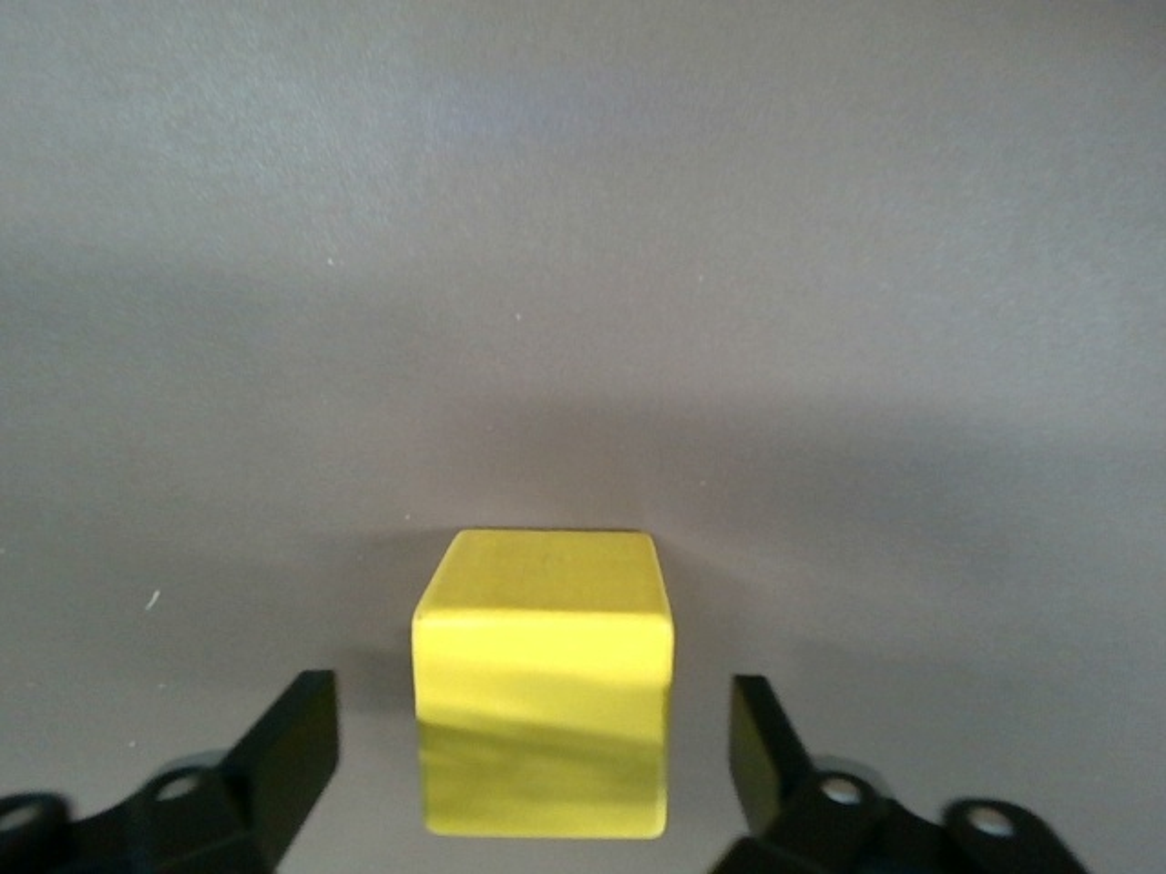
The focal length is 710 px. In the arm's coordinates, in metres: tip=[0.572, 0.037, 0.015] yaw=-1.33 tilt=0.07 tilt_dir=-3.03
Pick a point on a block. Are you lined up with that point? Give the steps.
Block: at (542, 683)
Where the gripper would land: (541, 696)
Offset right in the image ≈ 0.003 m
Offset up in the image ≈ 0.020 m
Image right, in the arm's axes = (cos(yaw), sin(yaw)) = (cos(-1.33), sin(-1.33)) = (0.238, -0.971)
Image up, in the arm's axes = (-sin(yaw), cos(yaw)) = (0.971, 0.238)
Move = offset right × image right + offset up × image up = 0.003 × (0.238, -0.971) + 0.020 × (0.971, 0.238) = (0.020, 0.002) m
Target = tip + move = (0.572, 0.037) + (0.020, 0.002) = (0.592, 0.039) m
Length of the move = √(0.020² + 0.002²) = 0.02010 m
Lined up (within 0.02 m)? 0.02010 ≥ 0.02, so no
